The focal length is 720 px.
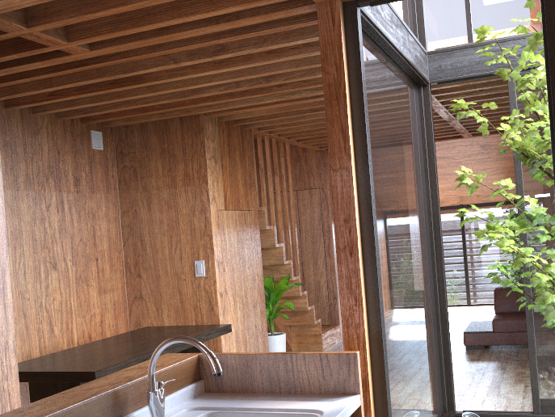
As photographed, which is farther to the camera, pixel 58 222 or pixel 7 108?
pixel 58 222

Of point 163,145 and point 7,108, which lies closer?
point 7,108

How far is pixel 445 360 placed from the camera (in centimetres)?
495

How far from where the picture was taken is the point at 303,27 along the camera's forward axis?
12.0ft

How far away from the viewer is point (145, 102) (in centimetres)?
495

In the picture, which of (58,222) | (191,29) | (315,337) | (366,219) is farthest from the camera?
(315,337)

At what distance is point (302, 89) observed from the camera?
4905 millimetres

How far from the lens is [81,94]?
4.47 meters

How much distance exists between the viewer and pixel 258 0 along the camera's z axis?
3008 millimetres

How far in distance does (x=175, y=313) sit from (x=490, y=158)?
5.96 m

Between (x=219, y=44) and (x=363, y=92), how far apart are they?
42.0 inches

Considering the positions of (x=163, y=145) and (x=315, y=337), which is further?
(x=315, y=337)

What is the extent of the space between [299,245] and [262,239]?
2.01m

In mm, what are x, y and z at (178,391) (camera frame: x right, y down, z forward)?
(-319, 587, 2262)

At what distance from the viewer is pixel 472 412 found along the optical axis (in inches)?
188

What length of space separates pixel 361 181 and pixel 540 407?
2.60 meters

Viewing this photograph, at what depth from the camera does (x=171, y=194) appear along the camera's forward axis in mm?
5687

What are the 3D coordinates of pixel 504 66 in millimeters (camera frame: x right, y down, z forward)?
(1494, -932, 4846)

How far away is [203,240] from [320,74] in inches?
68.6

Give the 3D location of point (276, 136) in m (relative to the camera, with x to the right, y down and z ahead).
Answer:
(-0.01, -0.71, 7.13)

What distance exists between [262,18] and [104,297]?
3042 mm

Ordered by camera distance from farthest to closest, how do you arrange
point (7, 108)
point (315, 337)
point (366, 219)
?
point (315, 337) > point (7, 108) > point (366, 219)

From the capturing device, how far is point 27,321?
15.4 ft
